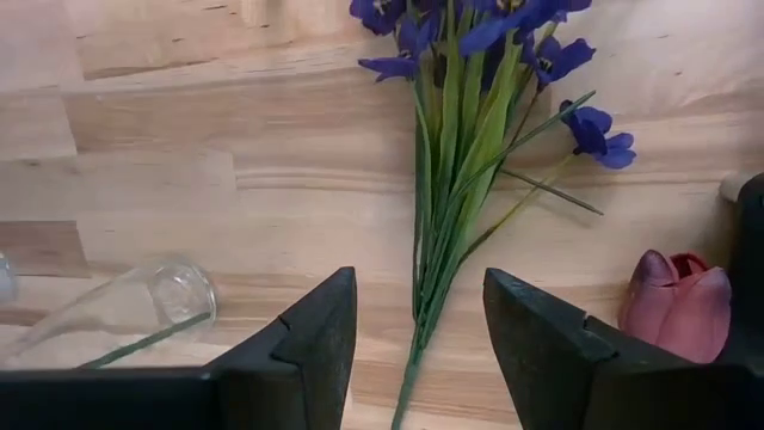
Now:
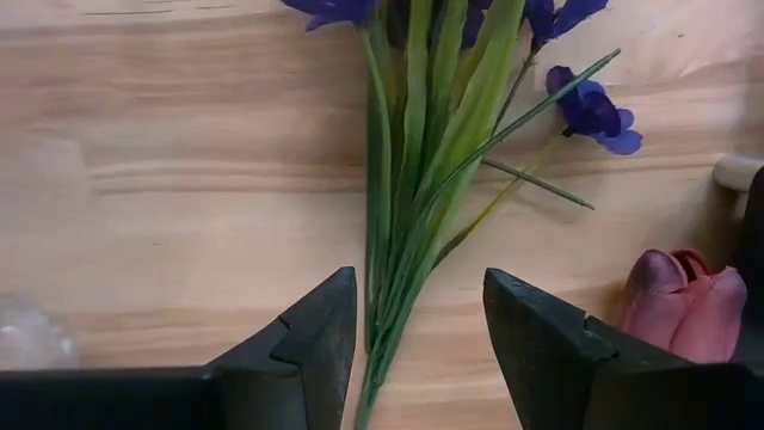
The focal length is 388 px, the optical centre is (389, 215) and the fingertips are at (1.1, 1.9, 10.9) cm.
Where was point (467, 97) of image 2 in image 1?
[483, 125]
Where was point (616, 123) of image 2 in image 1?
[602, 143]
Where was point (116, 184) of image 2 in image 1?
[252, 182]
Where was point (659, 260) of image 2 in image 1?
[654, 258]
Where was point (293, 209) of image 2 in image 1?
[369, 204]
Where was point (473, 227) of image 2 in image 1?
[499, 225]
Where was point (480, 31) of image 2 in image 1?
[494, 80]
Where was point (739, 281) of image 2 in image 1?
[724, 279]
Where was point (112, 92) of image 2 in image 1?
[254, 120]
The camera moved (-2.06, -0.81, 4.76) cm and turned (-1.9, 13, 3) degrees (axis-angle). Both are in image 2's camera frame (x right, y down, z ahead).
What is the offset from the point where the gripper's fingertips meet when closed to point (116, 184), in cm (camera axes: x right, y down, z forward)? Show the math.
Match in image 1: (252, 182)
Lens distortion: small, but there's too little parallax to triangulate reliably
Estimated depth: about 15.0 cm
Right of the camera = (x - centre x) * depth / focal length = (116 - 389) * 15.0 / 388 = -10.6 cm
Down from the camera = (y - centre y) * depth / focal length = (184 - 215) * 15.0 / 388 = -1.2 cm
From the fingertips = (right, down, depth) - fingertips = (-10.6, -1.2, 15.0) - (1.1, 1.9, 10.9) = (-11.7, -3.1, 4.1) cm
Is that point where the fingertips would close? no
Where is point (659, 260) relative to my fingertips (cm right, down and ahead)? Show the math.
Match in image 1: (654, 258)
Lens distortion: small
With the camera's turn undone = (654, 258) rotated by (1.9, -13, -3) degrees = (541, 231)
Disparity in x = 541 - 659 = -118 px
Pixels from centre = 541 - 389 = 152 px
Depth = (focal length * move right - pixels from centre * move ahead) / disparity = (388 * (-2.06) - 152 * 4.76) / (-118) = (-799.28 - 723.52) / (-118) = -1522.8 / (-118) = 12.9 cm
Right of the camera = (x - centre x) * depth / focal length = (659 - 389) * 12.9 / 388 = 9.0 cm
Down from the camera = (y - centre y) * depth / focal length = (260 - 215) * 12.9 / 388 = 1.5 cm
From the fingertips = (right, down, depth) - fingertips = (9.0, 1.5, 12.9) - (1.1, 1.9, 10.9) = (7.9, -0.4, 2.0) cm
Is that point where the fingertips would close? no
